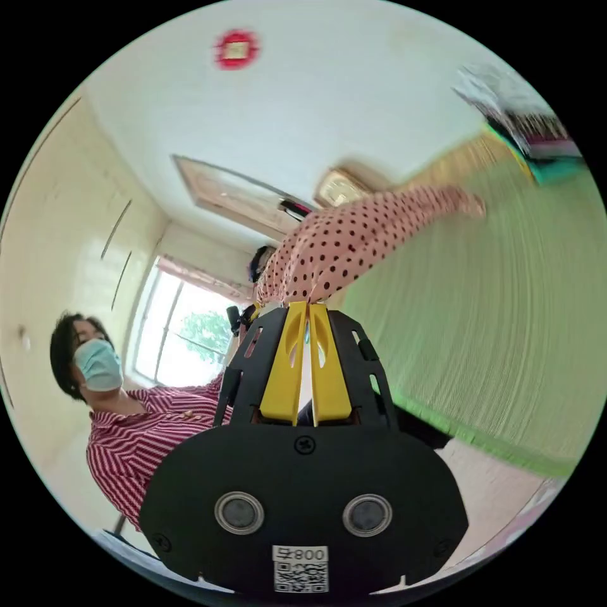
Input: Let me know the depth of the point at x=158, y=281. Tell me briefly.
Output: 286.1 cm or so.
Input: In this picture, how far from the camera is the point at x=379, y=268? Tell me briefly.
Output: Around 72.9 cm.
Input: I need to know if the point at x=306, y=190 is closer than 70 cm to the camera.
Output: no
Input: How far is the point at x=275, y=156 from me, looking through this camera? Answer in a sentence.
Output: It's 91.2 cm away.
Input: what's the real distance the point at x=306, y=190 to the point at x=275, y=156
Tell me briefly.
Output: Close to 34.6 cm.
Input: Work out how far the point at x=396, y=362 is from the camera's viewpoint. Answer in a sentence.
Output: It's 46.2 cm away.
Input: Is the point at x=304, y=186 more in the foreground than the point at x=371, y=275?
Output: no
